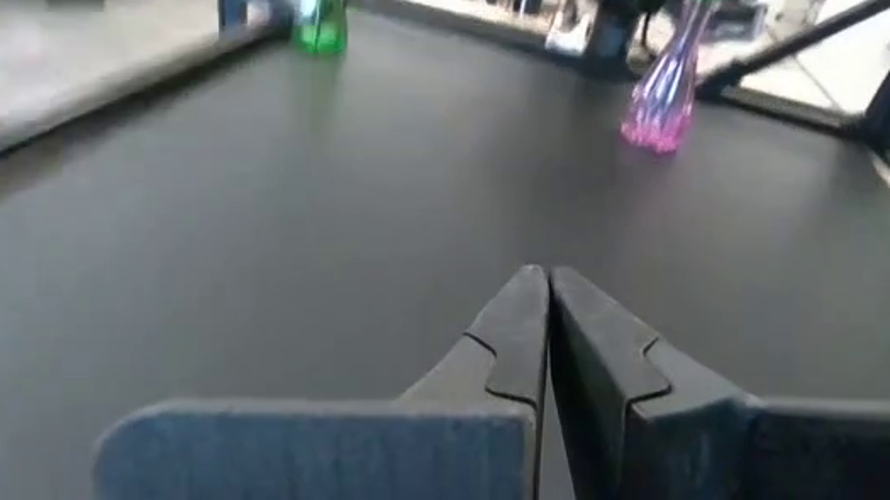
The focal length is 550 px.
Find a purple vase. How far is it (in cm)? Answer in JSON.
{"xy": [660, 109], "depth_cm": 54.1}
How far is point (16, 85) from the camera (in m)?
2.034
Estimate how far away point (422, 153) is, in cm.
46.1
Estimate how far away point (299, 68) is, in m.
0.550
